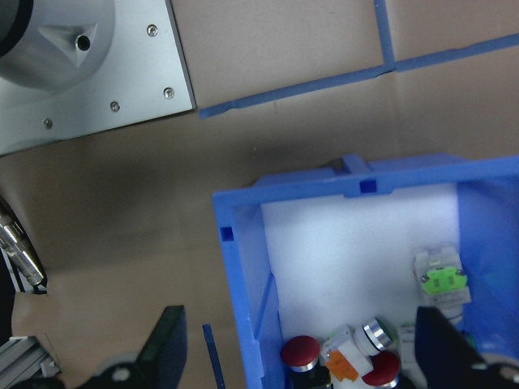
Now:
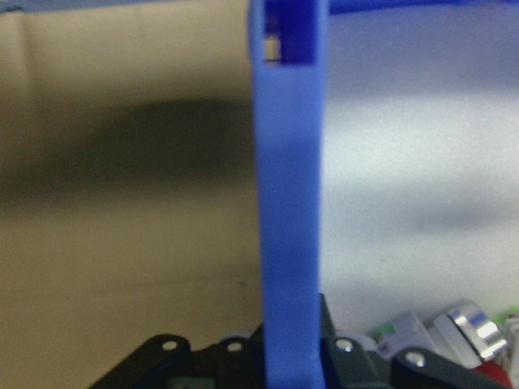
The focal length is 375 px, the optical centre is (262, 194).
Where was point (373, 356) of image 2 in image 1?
on the gripper
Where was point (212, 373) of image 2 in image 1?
on the gripper
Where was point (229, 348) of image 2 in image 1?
on the gripper
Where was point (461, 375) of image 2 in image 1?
on the gripper
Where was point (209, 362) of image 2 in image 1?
on the gripper
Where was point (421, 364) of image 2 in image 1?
on the gripper
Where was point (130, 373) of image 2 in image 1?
on the gripper
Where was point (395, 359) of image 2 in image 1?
on the gripper
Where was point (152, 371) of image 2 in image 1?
on the gripper
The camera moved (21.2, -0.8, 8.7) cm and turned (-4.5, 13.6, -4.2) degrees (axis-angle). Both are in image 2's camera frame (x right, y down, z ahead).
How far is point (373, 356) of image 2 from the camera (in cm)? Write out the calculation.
Match in image 1: it moves with the camera, so can't triangulate
Estimated depth ~ 11.2 cm
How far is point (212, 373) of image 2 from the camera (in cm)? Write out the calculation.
Match in image 1: it moves with the camera, so can't triangulate
Estimated depth ~ 10.0 cm
